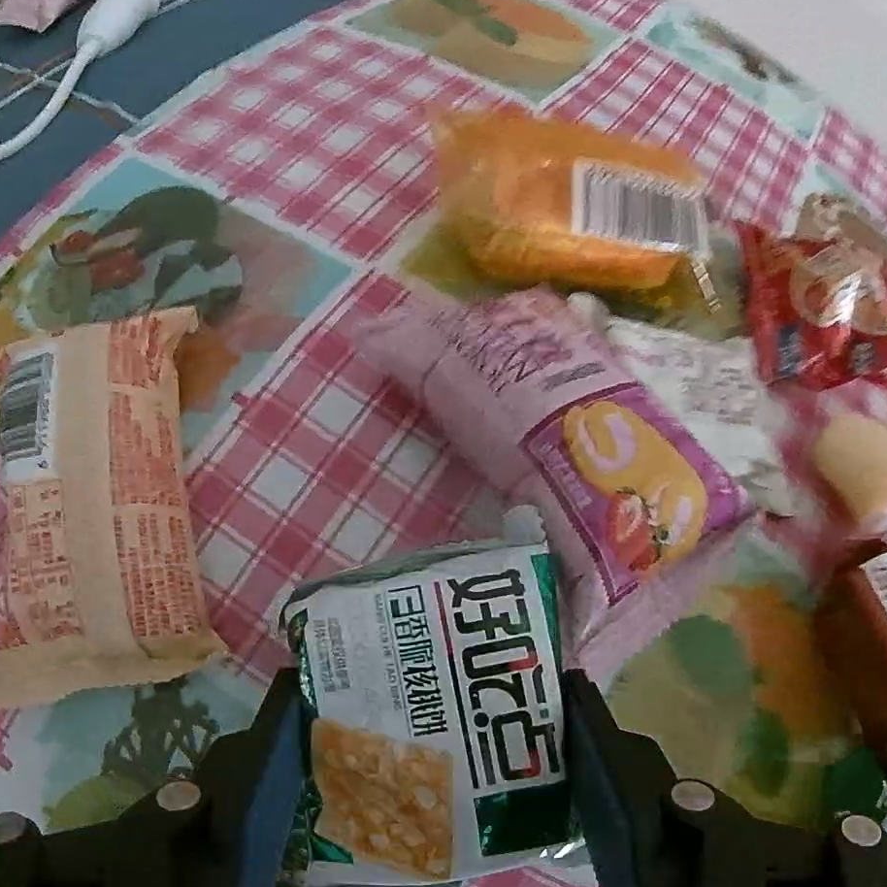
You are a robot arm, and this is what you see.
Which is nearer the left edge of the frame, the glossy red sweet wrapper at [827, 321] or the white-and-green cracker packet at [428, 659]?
the white-and-green cracker packet

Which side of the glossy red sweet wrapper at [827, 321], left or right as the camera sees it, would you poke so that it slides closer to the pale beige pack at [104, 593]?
right

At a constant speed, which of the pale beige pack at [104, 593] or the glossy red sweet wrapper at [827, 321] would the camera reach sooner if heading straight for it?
the pale beige pack

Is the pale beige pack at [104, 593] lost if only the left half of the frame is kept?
no

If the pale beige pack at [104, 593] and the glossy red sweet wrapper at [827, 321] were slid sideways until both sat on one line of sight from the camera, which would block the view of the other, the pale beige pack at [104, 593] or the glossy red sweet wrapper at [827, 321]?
the pale beige pack

